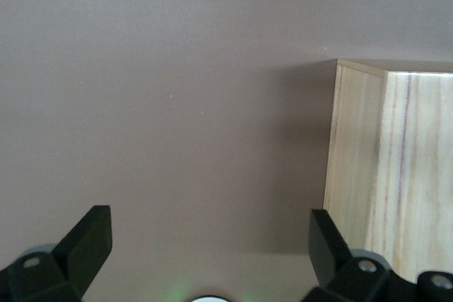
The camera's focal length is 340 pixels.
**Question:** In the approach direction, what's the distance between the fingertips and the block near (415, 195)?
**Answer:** 277 mm.

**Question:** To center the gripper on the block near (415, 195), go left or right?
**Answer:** Right.

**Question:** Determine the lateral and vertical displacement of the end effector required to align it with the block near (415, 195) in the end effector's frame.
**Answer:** Right: 256 mm / down: 88 mm.

